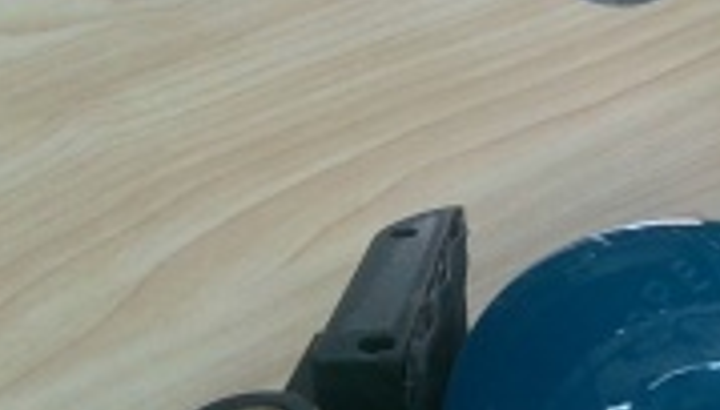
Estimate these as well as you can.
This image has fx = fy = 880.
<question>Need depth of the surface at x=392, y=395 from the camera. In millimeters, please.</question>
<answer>Approx. 78 mm.</answer>
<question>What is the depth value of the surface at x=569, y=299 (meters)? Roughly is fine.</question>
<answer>Approx. 0.08 m.</answer>
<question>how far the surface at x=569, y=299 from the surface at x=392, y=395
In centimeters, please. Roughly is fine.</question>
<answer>Approx. 2 cm.</answer>
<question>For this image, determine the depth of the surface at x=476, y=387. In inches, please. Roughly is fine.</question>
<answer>Approx. 3 in.</answer>
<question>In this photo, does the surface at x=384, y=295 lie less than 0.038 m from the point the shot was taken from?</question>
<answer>No.</answer>
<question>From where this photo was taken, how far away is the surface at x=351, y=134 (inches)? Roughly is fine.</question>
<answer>Approx. 11 in.</answer>
